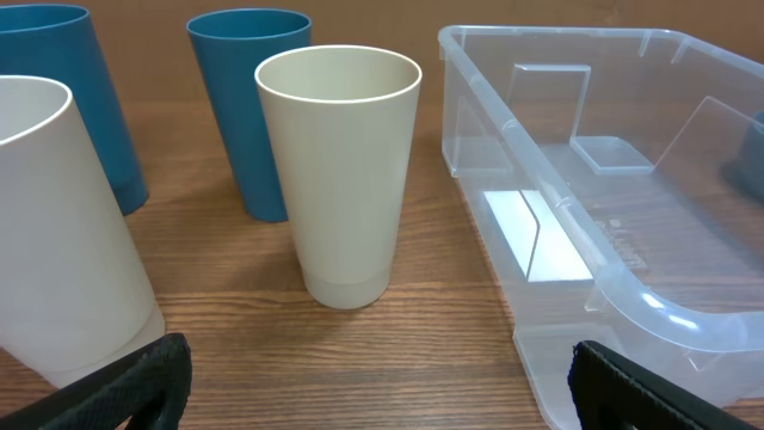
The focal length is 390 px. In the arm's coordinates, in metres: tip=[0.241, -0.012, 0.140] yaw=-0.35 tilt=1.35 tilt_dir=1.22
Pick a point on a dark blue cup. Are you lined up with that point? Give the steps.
Dark blue cup: at (229, 45)
Going straight down, the gripper lands: below the picture
Offset right in the picture ≈ -0.105 m
Offset up in the picture ≈ 0.217 m
Picture right, in the arm's axes = (cos(yaw), sin(yaw)) = (cos(-0.35), sin(-0.35)) = (0.939, -0.343)
Picture up, in the arm's axes = (-sin(yaw), cos(yaw)) = (0.343, 0.939)
Move = offset right · picture right + offset up · picture up = -0.105 · (0.939, -0.343) + 0.217 · (0.343, 0.939) = (-0.024, 0.240) m
Goal = tip + move = (0.241, -0.012) + (-0.024, 0.240) = (0.217, 0.228) m
Length of the move = √((-0.024)² + 0.240²) = 0.241 m
Lined up (within 0.02 m)? 0.241 ≥ 0.02, so no
